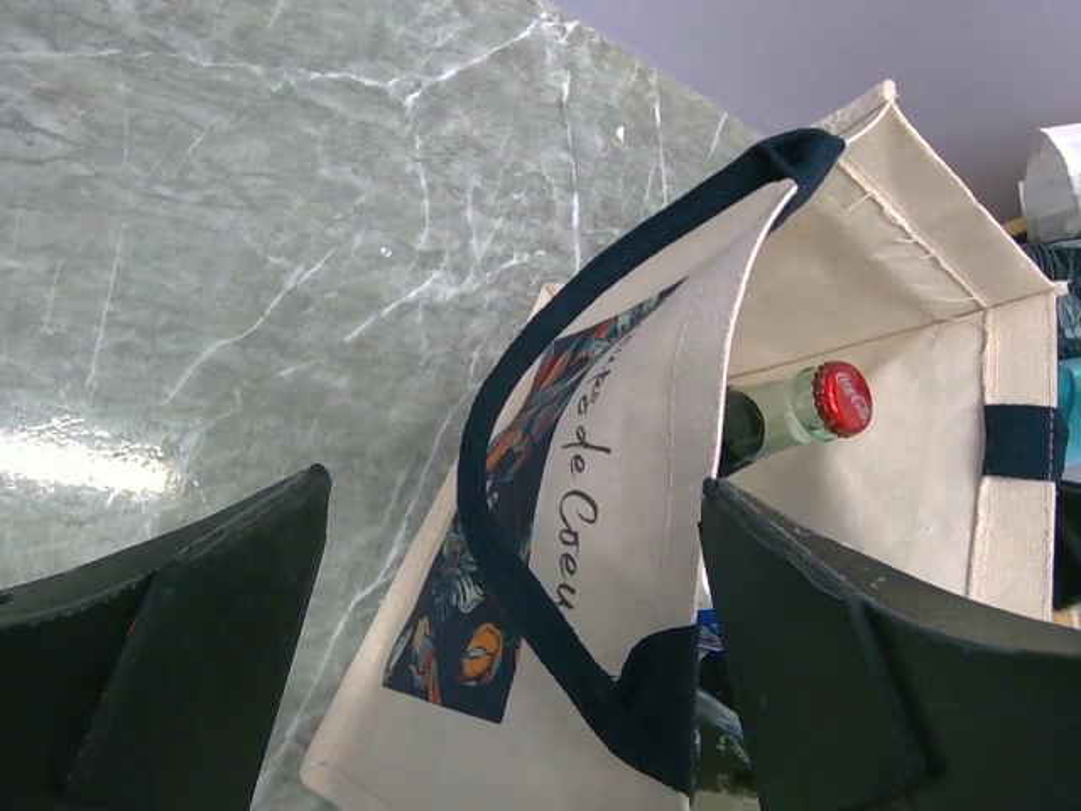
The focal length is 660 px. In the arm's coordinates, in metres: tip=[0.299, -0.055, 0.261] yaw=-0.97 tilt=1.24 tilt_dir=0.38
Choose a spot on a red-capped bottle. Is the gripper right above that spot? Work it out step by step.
Red-capped bottle: at (820, 404)
Where the gripper would land: (276, 554)
Gap right in the picture: about 0.126 m
Gap up in the picture: about 0.042 m
Picture right, in the arm's axes = (cos(yaw), sin(yaw)) = (cos(-0.97), sin(-0.97)) = (0.565, -0.825)
Picture up, in the arm's axes = (-sin(yaw), cos(yaw)) = (0.825, 0.565)
Move = gap right * picture right + gap up * picture up = 0.126 * (0.565, -0.825) + 0.042 * (0.825, 0.565) = (0.106, -0.080) m
Target = tip + move = (0.299, -0.055) + (0.106, -0.080) = (0.405, -0.135) m
Length of the move = sqrt(0.106^2 + (-0.080)^2) = 0.133 m
Lined up (within 0.02 m)? 0.133 >= 0.02, so no
